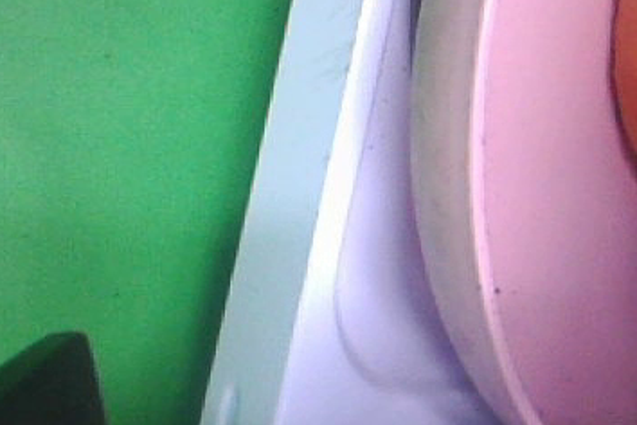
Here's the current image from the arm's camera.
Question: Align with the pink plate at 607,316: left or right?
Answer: right

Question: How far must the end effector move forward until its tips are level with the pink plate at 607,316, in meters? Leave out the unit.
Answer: 0.112

